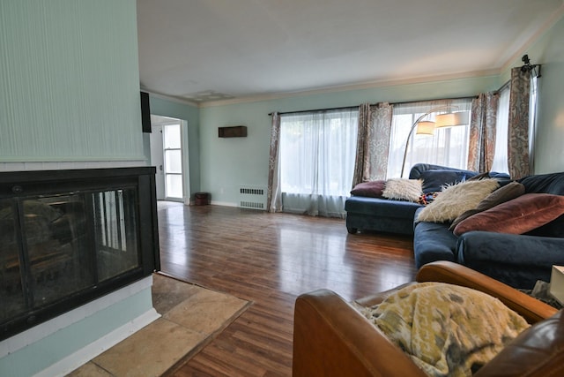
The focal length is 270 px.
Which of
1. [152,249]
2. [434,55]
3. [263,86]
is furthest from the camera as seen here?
[263,86]

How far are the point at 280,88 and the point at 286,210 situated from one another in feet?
7.83

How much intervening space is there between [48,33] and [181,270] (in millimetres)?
2058

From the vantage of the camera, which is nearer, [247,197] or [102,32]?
[102,32]

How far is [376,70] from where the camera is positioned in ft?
12.9

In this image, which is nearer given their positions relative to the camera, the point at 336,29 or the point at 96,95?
the point at 96,95

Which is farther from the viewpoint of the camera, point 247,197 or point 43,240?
point 247,197

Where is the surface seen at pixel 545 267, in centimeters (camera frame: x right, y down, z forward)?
(145, 44, 147)

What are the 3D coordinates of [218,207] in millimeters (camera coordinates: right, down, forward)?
(-1429, 434, 5961)

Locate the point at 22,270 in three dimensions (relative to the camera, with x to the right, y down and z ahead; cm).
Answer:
(-120, 38, 123)

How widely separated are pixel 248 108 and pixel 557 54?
4690 mm

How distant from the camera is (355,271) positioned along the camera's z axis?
8.55 feet

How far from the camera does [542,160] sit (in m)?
2.66

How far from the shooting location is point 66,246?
1.42m

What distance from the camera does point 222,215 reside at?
16.8 feet

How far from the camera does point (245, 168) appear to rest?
5945 millimetres

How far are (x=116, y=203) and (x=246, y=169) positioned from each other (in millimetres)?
4351

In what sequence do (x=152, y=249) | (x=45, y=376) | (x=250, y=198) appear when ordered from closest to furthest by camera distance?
(x=45, y=376) < (x=152, y=249) < (x=250, y=198)

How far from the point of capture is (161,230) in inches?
161

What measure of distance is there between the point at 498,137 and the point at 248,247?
373 centimetres

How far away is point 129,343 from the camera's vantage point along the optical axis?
62.3 inches

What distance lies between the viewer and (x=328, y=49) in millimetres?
3158

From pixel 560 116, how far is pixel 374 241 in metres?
2.19
